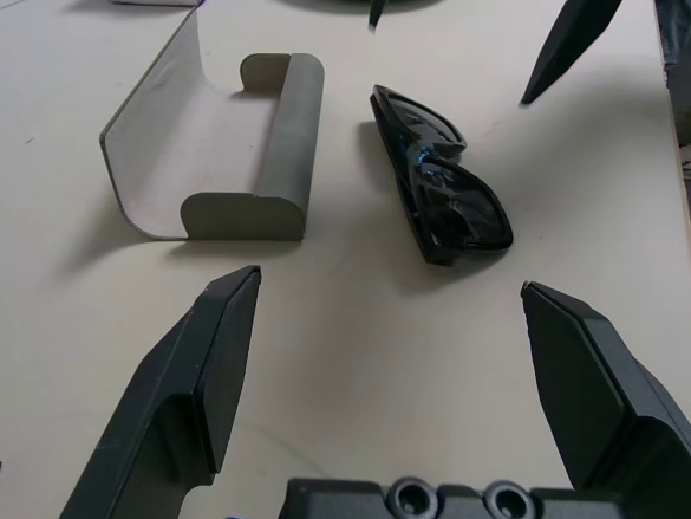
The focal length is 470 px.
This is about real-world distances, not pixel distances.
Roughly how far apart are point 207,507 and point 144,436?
0.099 meters

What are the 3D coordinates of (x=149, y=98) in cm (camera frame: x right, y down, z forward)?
(-9.6, -7.9, 22.8)

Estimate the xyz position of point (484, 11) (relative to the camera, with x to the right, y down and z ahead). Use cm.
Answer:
(13.3, -23.8, 44.2)

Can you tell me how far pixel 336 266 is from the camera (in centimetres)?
21.9

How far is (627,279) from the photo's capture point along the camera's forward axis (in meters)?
0.212

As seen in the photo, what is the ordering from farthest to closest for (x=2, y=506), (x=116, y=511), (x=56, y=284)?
(x=56, y=284) → (x=2, y=506) → (x=116, y=511)

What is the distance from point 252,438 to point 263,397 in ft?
0.051

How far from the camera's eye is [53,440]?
16.6cm

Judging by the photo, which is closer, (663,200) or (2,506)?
(2,506)

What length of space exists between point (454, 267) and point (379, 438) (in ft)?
0.290

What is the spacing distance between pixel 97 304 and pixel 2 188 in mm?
112

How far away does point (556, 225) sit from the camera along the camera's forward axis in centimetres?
23.6

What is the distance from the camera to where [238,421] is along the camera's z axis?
0.171 meters

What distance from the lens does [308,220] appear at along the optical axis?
240mm

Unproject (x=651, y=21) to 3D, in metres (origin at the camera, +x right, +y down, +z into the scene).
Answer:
(0.280, -0.217, 0.419)

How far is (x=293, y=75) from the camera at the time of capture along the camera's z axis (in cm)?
28.8

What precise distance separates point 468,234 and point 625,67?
25.6 centimetres

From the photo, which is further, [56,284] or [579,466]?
[56,284]

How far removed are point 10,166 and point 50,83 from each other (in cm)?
10.4

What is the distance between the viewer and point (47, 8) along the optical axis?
44.6 cm

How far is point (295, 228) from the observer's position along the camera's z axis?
0.222 meters

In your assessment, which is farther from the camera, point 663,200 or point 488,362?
point 663,200

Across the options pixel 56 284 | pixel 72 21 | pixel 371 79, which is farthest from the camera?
pixel 72 21
